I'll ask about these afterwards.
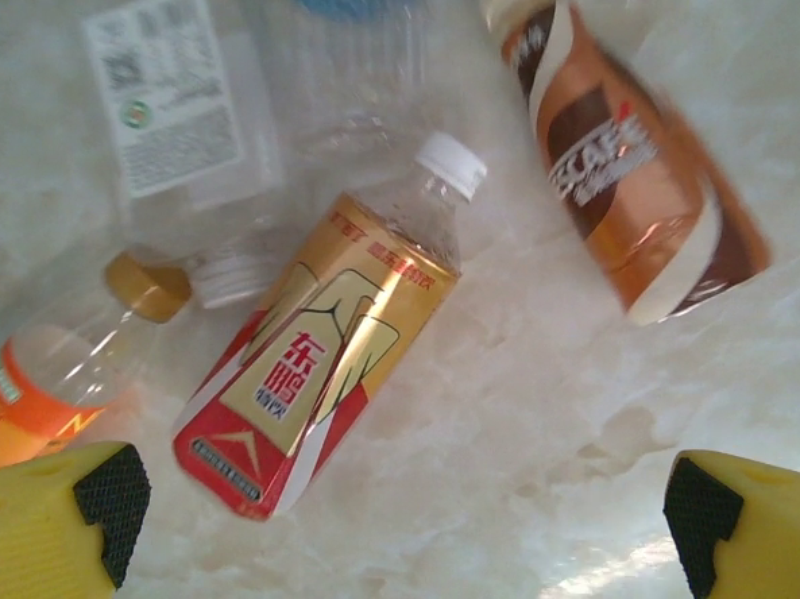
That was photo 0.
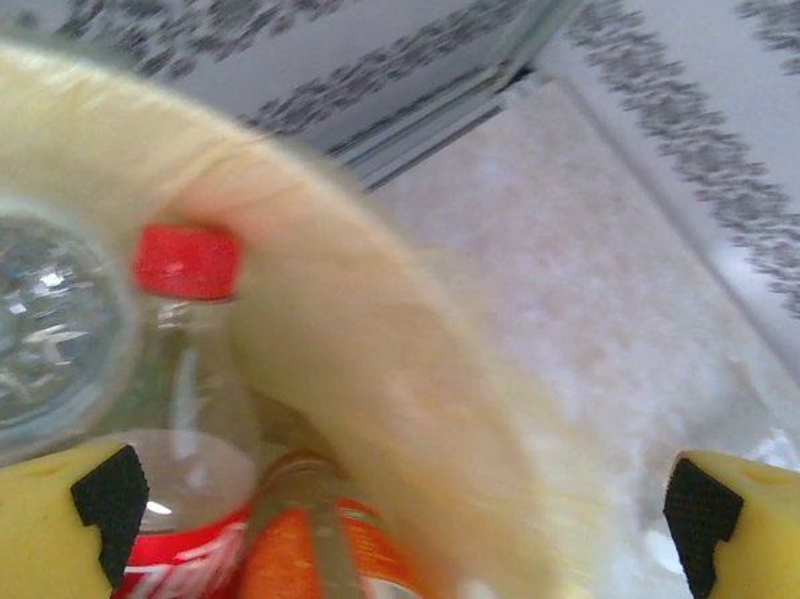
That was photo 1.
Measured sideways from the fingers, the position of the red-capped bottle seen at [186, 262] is 6cm left.
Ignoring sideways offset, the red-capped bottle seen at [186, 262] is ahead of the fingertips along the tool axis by 7cm.
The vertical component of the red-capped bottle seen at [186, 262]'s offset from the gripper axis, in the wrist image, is 1cm up.
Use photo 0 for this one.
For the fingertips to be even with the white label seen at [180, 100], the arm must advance 18cm.
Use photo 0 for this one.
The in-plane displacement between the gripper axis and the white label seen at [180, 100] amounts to 10cm left and 4cm up.
